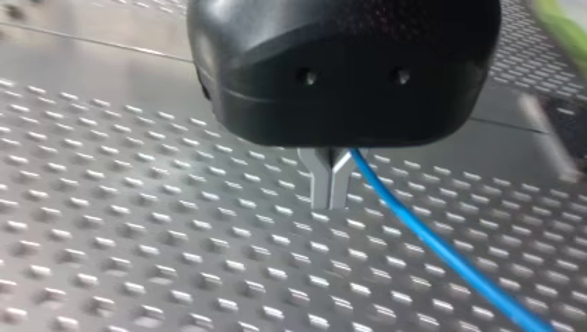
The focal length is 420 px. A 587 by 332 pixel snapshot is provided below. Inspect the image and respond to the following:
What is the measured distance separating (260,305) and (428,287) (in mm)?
84

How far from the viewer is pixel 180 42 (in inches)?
13.04

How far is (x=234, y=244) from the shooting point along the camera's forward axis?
208mm

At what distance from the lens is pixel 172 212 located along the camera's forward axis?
21.6cm

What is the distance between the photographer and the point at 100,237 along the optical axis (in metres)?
0.199

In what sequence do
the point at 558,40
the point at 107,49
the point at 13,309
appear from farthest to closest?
1. the point at 558,40
2. the point at 107,49
3. the point at 13,309

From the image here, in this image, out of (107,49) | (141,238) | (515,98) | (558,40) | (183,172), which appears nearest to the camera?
(141,238)

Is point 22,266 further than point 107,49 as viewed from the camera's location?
No

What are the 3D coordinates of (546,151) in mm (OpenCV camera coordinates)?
(184, -21, 314)

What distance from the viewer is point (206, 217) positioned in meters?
0.217

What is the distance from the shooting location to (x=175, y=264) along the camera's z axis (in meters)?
0.195

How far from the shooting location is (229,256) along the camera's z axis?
203 millimetres

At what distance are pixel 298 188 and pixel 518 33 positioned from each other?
1.211 feet

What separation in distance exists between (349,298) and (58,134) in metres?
0.184

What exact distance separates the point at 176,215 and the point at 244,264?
0.045m

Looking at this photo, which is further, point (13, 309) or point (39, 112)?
point (39, 112)

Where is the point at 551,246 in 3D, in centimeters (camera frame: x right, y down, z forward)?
(14.6, 3.9, 24.4)

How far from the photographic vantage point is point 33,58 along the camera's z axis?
0.285m

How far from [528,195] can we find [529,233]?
0.034 meters

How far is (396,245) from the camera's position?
225 mm

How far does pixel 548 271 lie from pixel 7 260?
26.8 centimetres

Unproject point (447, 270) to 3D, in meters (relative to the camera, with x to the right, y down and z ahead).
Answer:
(0.078, 0.047, 0.219)

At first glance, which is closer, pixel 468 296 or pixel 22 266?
pixel 22 266
